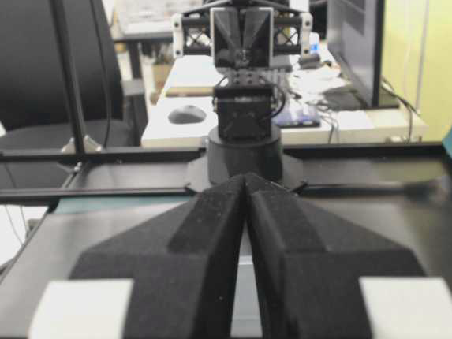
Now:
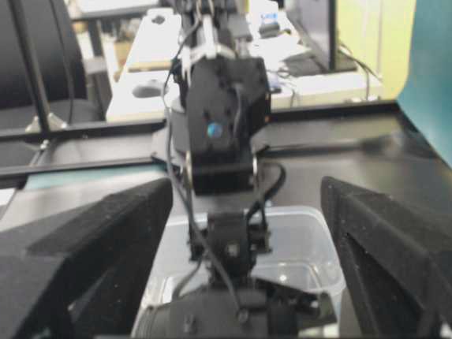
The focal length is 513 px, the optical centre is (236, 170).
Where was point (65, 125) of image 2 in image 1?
[100, 148]
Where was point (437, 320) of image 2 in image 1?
on the gripper
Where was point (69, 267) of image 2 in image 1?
on the gripper
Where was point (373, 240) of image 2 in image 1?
on the gripper
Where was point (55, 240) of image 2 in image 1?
on the gripper
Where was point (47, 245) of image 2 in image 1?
on the gripper
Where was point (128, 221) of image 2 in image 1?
on the gripper
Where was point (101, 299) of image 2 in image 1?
on the gripper
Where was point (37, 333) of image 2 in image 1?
on the gripper
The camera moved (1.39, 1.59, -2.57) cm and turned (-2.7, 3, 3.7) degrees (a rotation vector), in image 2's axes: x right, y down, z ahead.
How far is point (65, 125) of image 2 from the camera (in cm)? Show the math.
In image 1: (100, 148)
Lens distortion: small
Corrected for the turn = (100, 148) rotated by (2.7, -3, -3.7) degrees = (68, 133)
Disparity in y = 133 - 125 = 8 px, too small to triangulate
Depth ~ 84.8 cm
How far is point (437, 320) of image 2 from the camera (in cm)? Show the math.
In image 1: it moves with the camera, so can't triangulate
Depth ~ 8.1 cm
